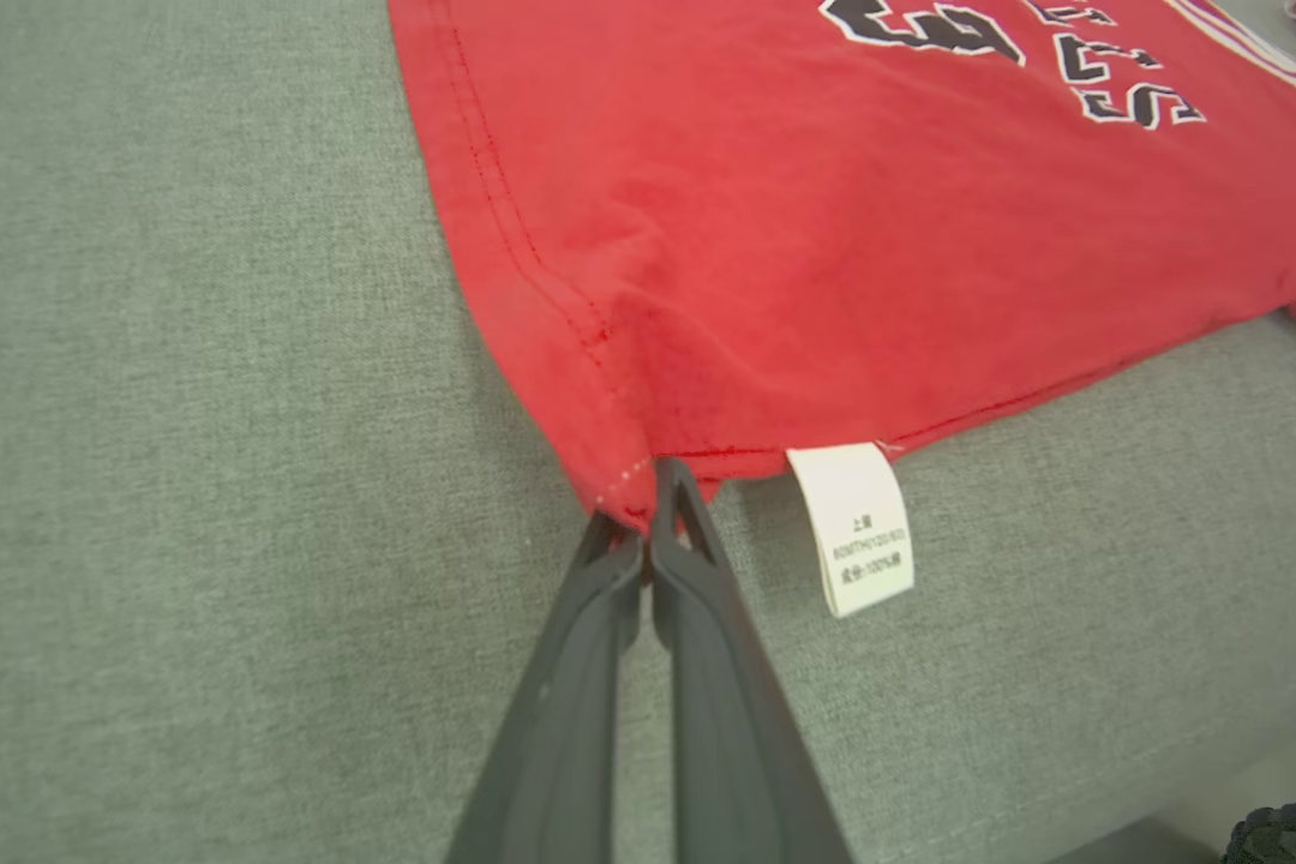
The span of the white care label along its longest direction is 1.2 inches.
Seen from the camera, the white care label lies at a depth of 4.2 inches.
